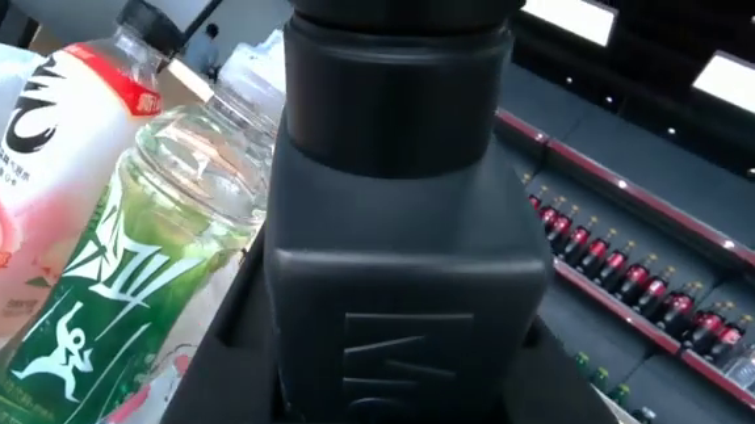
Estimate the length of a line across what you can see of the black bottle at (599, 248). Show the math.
Actual size ≈ 24.5 cm
Endpoints: (583, 272), (613, 230)
Apparent size = √((613 - 583)² + (272 - 230)²) = 52 px
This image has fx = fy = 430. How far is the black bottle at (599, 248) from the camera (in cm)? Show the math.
Distance from the camera = focal length × actual size / apparent size = 430 × 24.5 / 52 = 202.6 cm
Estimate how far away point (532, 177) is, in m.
2.183
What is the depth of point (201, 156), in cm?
17.6
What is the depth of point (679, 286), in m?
1.789
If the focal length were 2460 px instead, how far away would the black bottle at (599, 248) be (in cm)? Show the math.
Distance from the camera = focal length × actual size / apparent size = 2460 × 24.5 / 52 = 1159.0 cm
